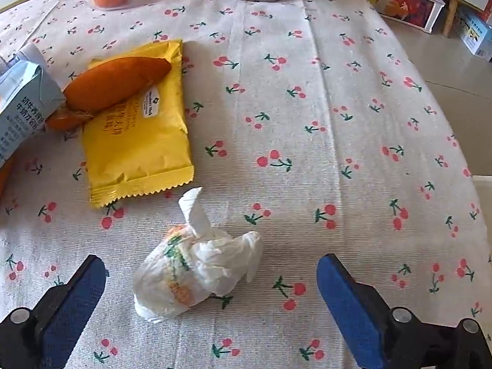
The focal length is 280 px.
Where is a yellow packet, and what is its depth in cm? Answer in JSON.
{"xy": [136, 133], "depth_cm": 16.1}
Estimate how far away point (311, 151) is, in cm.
15.2
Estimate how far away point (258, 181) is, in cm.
14.6
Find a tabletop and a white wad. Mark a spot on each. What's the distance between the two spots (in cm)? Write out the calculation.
Tabletop: at (326, 92), depth ≈ 17.0 cm
White wad: at (199, 268), depth ≈ 10.7 cm
Gap in the image plane ≈ 12.5 cm
Depth gap = 17.0 - 10.7 = 6.3 cm
Straight-line distance = √(gap in the image plane² + depth gap²) = √(12.5² + 6.3²) = 14.0 cm
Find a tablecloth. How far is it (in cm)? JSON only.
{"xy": [303, 78], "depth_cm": 17.7}
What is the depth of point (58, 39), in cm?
23.1
